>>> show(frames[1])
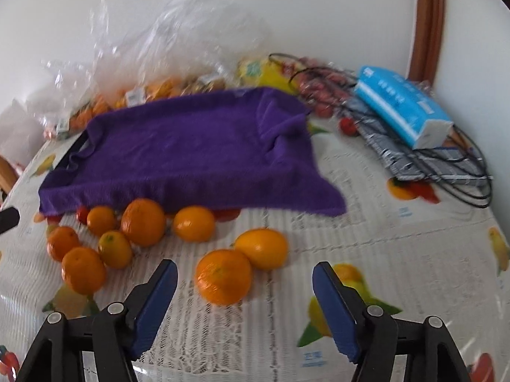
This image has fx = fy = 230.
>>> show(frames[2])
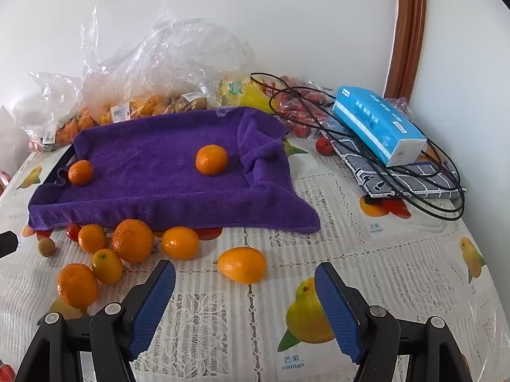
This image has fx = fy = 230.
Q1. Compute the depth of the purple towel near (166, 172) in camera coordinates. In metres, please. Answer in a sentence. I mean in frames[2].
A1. The photo places the purple towel near (166, 172) at a depth of 0.295 m.

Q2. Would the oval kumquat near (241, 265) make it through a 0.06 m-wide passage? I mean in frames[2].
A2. Yep.

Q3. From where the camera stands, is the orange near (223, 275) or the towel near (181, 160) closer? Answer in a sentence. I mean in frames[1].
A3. Of the orange near (223, 275) and the towel near (181, 160), nearest the camera position is the orange.

